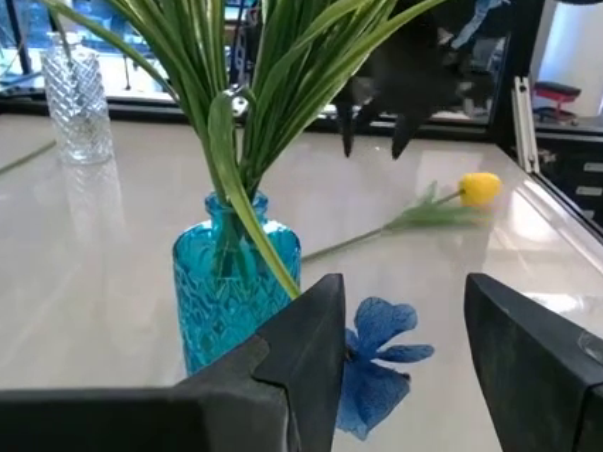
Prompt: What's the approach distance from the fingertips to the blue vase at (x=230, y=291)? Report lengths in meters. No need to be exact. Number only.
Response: 0.10

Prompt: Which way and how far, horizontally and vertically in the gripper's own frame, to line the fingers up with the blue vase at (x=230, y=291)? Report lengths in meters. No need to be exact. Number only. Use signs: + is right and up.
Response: (-0.08, -0.05)

